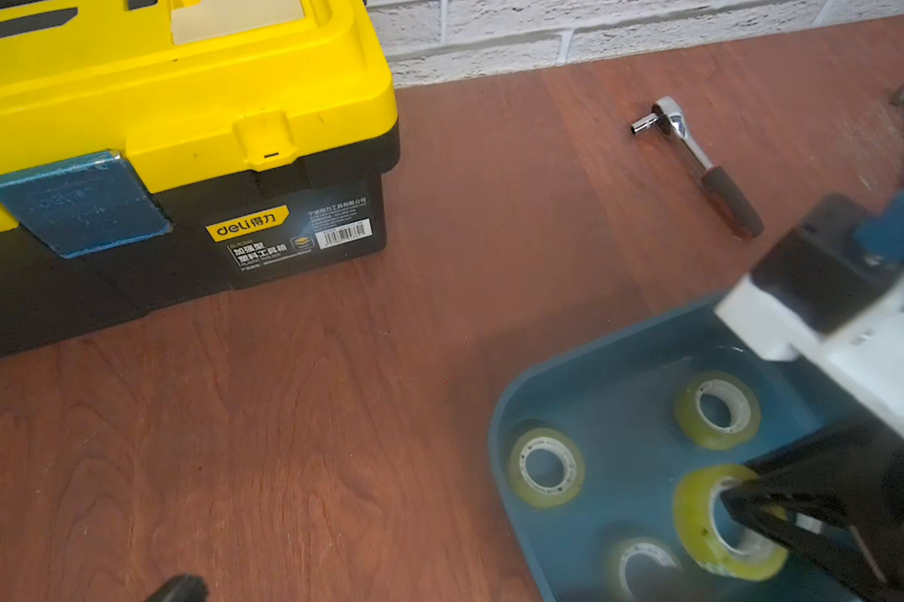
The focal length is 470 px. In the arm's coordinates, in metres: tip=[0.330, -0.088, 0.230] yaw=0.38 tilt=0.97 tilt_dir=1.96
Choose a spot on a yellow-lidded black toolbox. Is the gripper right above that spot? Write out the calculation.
Yellow-lidded black toolbox: pixel (86, 128)
Where the gripper would land: (435, 589)
Gap right in the picture ≈ -0.171 m
Gap up in the picture ≈ 0.190 m
Picture right, in the arm's axes = (cos(yaw), sin(yaw)) = (cos(0.38), sin(0.38)) = (0.929, 0.371)
Picture up, in the arm's axes = (-sin(yaw), cos(yaw)) = (-0.371, 0.929)
Move = gap right × picture right + gap up × picture up = -0.171 × (0.929, 0.371) + 0.190 × (-0.371, 0.929) = (-0.229, 0.113) m
New position = tip + move = (0.330, -0.088) + (-0.229, 0.113) = (0.101, 0.025) m
Distance to move = √((-0.229)² + 0.113²) = 0.255 m
Lined up (within 0.02 m)? 0.255 ≥ 0.02, so no
